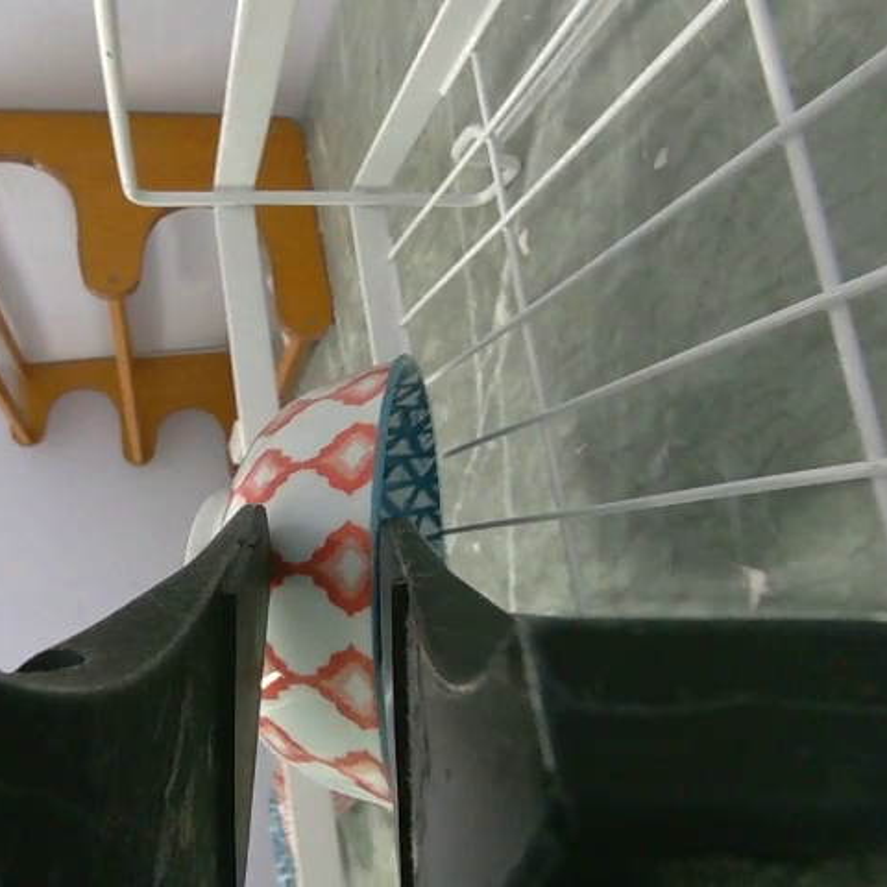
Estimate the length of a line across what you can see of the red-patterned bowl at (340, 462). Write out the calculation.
True size: about 8.9 cm
Edge pixels: (323, 389), (355, 796)
Apparent size = sqrt((355 - 323)^2 + (796 - 389)^2) = 408 px
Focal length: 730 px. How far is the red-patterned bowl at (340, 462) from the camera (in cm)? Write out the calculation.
Distance = focal length * true size / apparent size = 730 * 8.9 / 408 = 15.9 cm
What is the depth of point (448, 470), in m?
0.36
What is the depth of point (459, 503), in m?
0.35
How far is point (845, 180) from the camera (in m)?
0.15
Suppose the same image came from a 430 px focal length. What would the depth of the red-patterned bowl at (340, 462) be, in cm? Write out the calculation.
Distance = focal length * true size / apparent size = 430 * 8.9 / 408 = 9.4 cm
